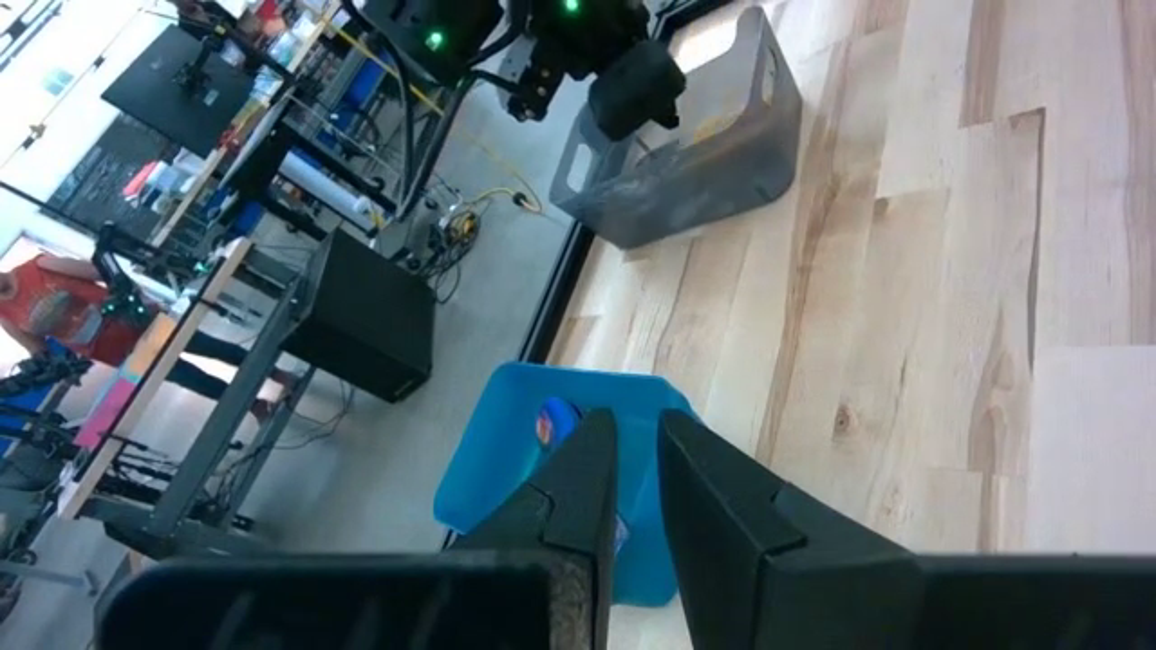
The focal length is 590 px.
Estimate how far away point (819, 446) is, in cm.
32.3
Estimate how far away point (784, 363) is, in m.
0.365
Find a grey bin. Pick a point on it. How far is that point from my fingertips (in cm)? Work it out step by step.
Where the fingertips would meet: pixel (637, 432), depth ≈ 11.0 cm
Grey bin: pixel (656, 190), depth ≈ 47.0 cm
Forward = object depth - fingertip depth = 47.0 - 11.0 = 36.0 cm
Right of the fingertips ≈ 4.9 cm
Down from the fingertips ≈ -13.1 cm
Straight-line distance = sqrt(forward^2 + right^2 + down^2) = sqrt(36.0^2 + 4.9^2 + (-13.1)^2) = 38.6 cm
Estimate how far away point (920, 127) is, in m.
0.384
